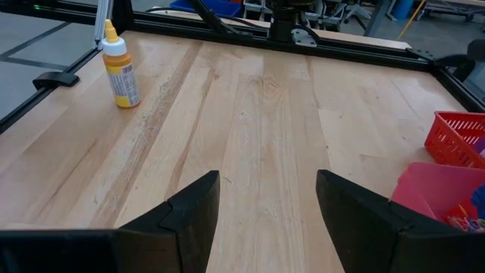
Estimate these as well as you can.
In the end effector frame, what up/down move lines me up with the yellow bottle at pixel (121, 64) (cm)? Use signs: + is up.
3.4

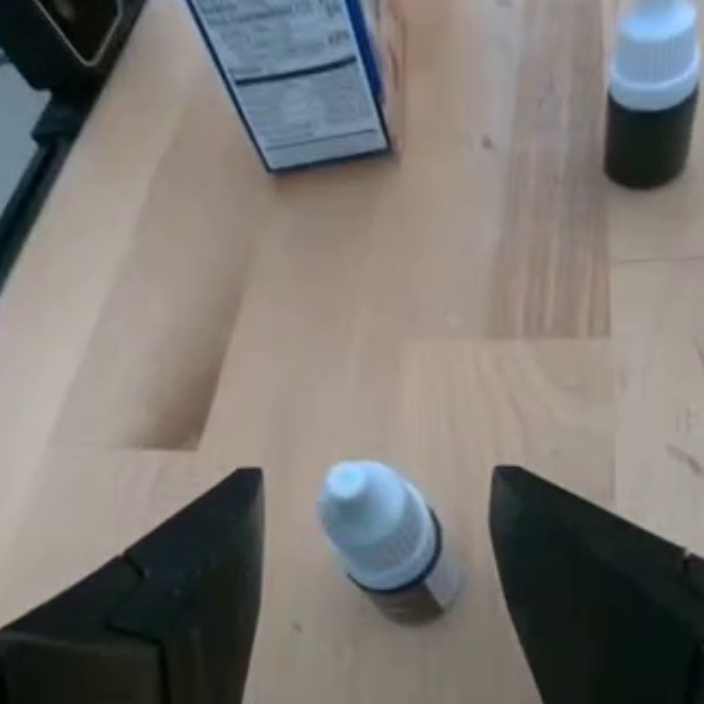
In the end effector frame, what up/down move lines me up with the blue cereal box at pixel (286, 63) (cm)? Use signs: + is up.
6.8

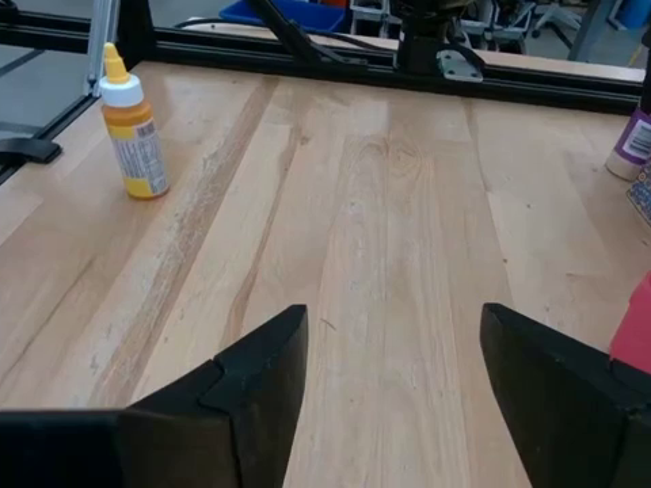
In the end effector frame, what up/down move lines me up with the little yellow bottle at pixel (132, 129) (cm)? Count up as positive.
2.4

